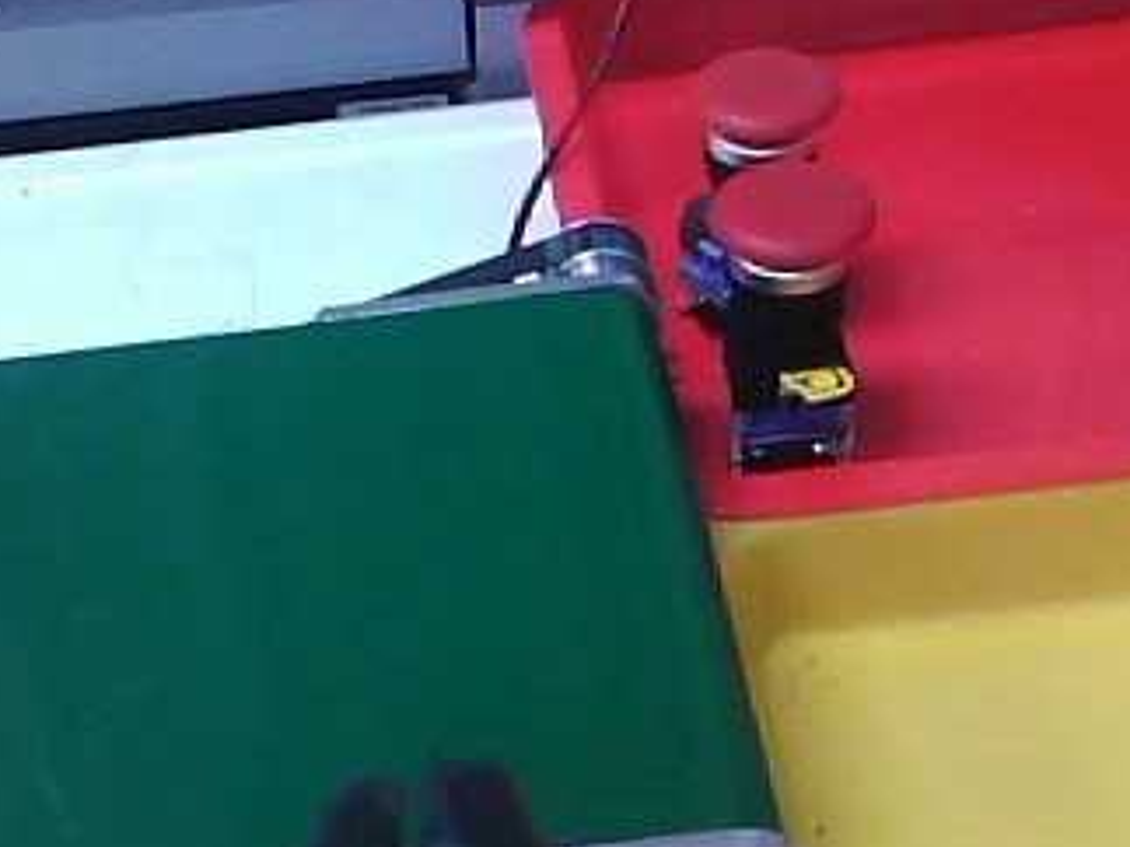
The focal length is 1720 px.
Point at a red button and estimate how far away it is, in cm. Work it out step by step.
Pixel: (788, 215)
Opposite edges: (708, 217), (872, 217)
Apparent size = 872 − 708 = 164 px
Real size ≈ 3.7 cm
Depth = focal length × real size / apparent size = 1720 × 3.7 / 164 = 38.8 cm
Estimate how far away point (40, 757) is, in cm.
32.0
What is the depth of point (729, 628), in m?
0.33
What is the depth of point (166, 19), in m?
0.58
